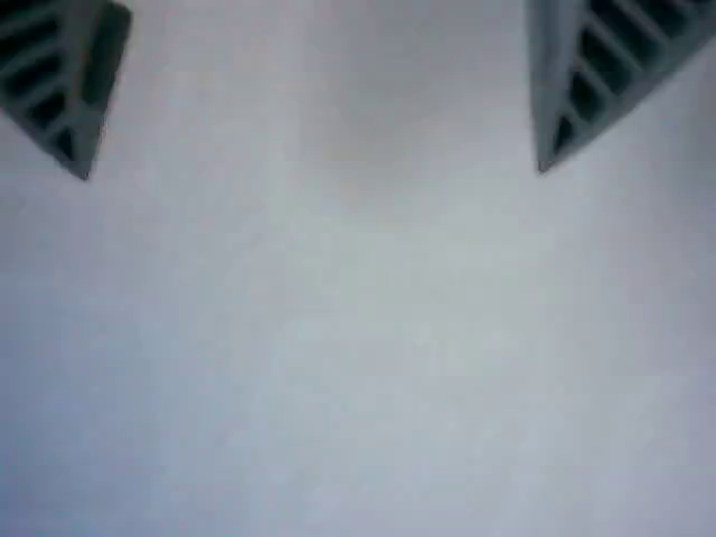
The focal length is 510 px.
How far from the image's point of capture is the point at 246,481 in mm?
156

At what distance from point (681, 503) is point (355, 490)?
101mm

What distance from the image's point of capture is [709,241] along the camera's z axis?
19.1 cm

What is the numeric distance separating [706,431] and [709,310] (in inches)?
1.68

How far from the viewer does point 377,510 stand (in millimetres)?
154

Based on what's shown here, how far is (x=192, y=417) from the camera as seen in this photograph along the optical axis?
0.164 metres

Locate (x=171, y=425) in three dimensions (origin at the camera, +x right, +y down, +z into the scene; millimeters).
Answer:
(-55, 52, 163)

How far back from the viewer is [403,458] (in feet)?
0.524

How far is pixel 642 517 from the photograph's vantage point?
15.4cm

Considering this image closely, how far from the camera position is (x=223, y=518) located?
0.498 feet

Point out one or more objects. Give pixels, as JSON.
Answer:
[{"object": "white paper sheet", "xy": [358, 358]}]

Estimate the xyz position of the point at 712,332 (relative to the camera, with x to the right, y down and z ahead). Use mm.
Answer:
(128, 25, 178)

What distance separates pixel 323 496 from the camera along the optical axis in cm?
15.5
